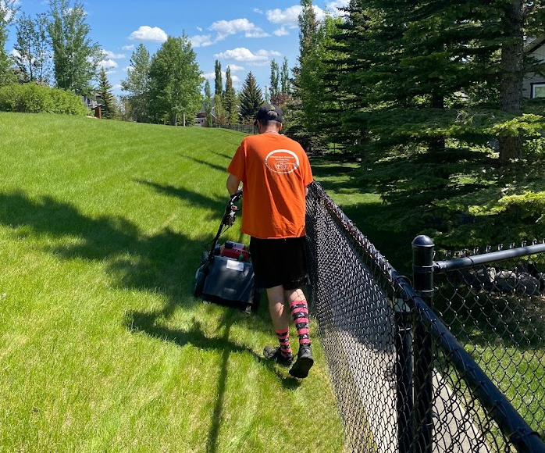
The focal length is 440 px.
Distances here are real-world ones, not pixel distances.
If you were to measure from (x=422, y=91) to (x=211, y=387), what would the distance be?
639cm

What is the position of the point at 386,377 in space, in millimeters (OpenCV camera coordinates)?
(628, 835, 2436)

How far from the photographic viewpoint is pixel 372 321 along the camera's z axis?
110 inches

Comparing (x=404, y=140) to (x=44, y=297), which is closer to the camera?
(x=44, y=297)

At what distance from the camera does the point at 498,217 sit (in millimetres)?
5703

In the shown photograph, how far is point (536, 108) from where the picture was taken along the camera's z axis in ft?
19.8

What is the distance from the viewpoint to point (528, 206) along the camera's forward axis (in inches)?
199

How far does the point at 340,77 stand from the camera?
16156 millimetres

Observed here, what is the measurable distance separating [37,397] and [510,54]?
6768mm

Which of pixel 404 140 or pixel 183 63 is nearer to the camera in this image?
pixel 404 140

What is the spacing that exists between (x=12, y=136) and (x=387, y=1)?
884 centimetres

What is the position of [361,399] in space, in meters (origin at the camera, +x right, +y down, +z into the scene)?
(0.60, 1.17, 2.98)

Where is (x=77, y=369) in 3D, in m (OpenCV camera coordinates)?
(-1.23, 0.90, 2.79)

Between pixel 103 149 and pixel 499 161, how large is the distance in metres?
9.41

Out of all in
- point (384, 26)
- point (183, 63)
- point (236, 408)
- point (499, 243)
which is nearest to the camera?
point (236, 408)

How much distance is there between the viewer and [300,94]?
26281 mm

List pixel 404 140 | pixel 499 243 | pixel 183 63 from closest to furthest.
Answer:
pixel 499 243 < pixel 404 140 < pixel 183 63

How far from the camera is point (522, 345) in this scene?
5.38 m

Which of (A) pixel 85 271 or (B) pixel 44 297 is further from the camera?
(A) pixel 85 271

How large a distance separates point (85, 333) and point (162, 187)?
6.22 meters

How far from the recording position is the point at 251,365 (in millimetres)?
3438

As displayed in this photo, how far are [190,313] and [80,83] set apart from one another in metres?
53.1

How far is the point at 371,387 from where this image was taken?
3.02 metres
